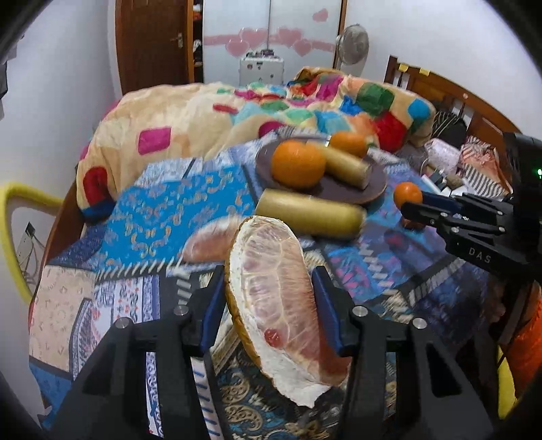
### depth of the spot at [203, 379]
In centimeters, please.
Depth: 11.3 centimeters.

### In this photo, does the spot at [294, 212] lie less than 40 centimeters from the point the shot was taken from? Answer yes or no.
Yes.

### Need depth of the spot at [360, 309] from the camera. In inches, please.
Roughly 2.9 inches.

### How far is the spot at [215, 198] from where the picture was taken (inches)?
The spot at [215, 198] sits about 10.0 inches away.

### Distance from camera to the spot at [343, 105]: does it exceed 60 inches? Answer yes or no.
No.

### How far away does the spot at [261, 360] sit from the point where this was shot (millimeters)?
The camera is 80 millimeters from the spot at [261, 360].

